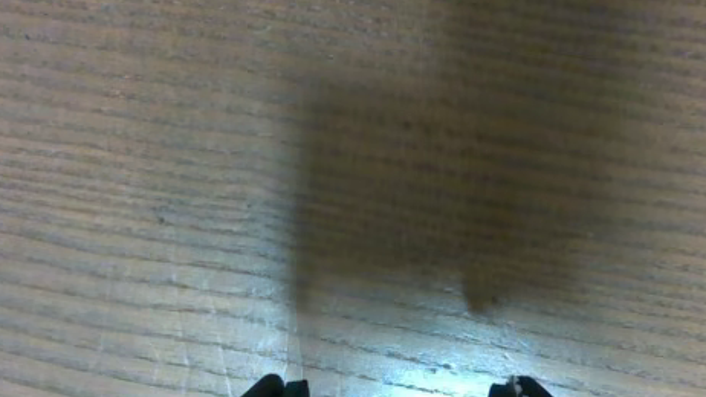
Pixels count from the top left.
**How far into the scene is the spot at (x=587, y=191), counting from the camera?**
4 inches

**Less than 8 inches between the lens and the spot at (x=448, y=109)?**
yes

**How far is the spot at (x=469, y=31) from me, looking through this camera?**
4 inches

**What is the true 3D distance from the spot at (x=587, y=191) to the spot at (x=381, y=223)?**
2 inches

